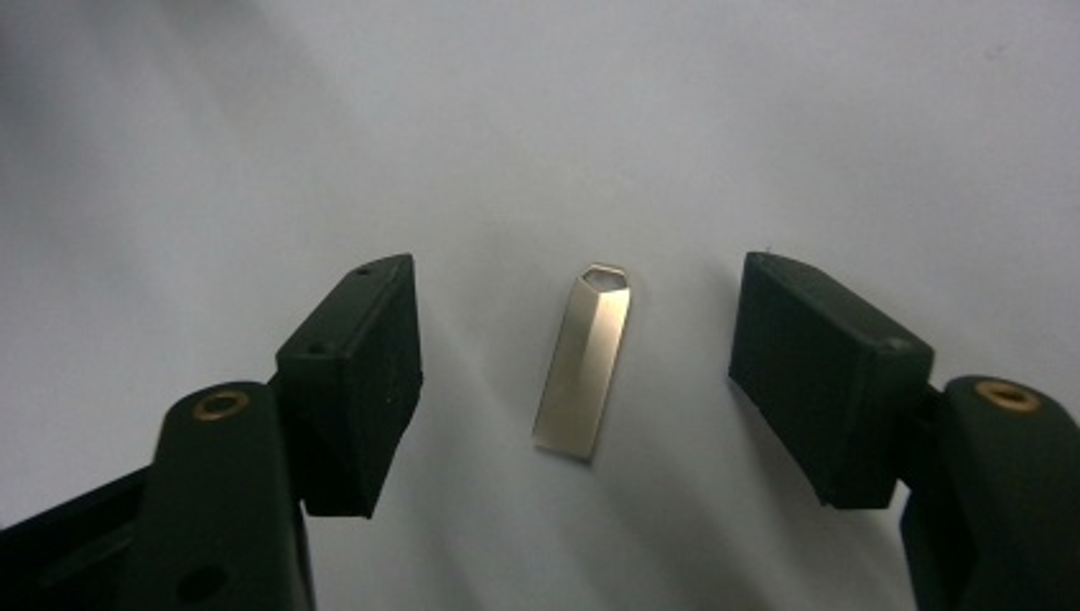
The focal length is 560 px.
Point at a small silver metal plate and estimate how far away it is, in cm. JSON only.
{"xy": [594, 322], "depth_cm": 11.2}
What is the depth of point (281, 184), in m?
0.142
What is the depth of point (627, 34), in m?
0.129
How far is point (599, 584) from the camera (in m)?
0.102
